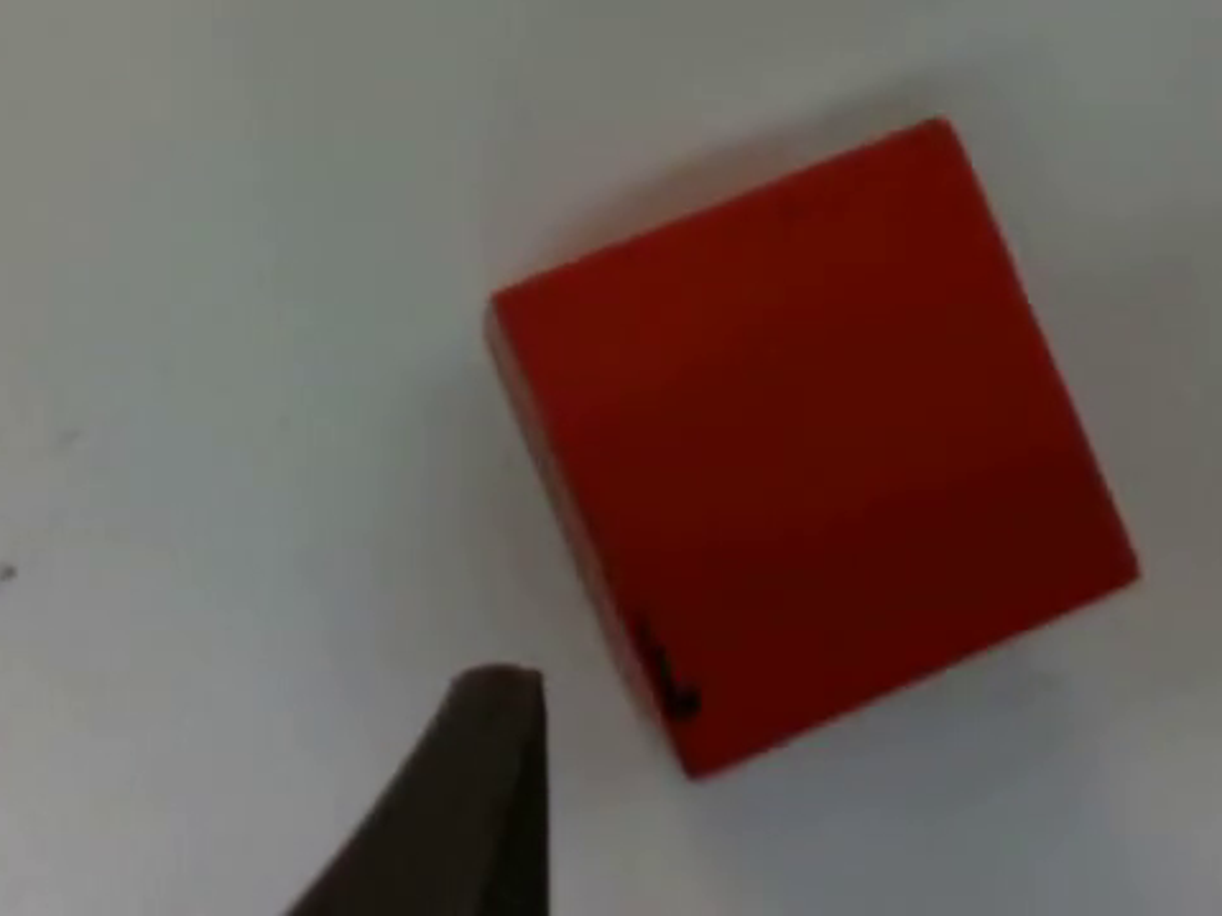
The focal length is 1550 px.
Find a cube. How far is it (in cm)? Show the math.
Location: (815, 437)
Opposite edges: (709, 207), (907, 685)
Size in the image = √((907 − 709)² + (685 − 207)²) = 517 px
True size ≈ 5.0 cm
Distance from the camera = focal length × true size / size in the image = 1550 × 5.0 / 517 = 15.0 cm
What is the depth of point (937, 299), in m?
0.15
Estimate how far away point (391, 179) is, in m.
0.19
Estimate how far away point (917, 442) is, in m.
0.15
